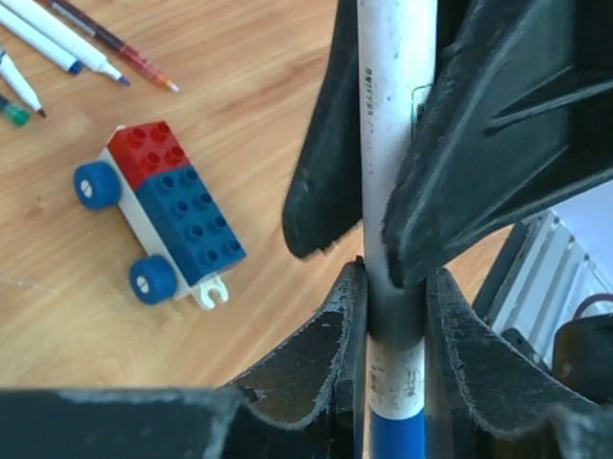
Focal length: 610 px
- Can you tell me whether the point at column 573, row 61 or the point at column 424, row 159 is closer to the camera?
- the point at column 424, row 159
- Say which is more distant from the camera: the point at column 135, row 371 or the point at column 64, row 43.
- the point at column 64, row 43
- Can you see whether the point at column 461, row 91 or the point at column 68, row 173 is farther from the camera?
- the point at column 68, row 173
- Not the pixel distance, the real one: how far is the point at column 135, row 371 from the point at column 64, row 43?
- 21.2 cm
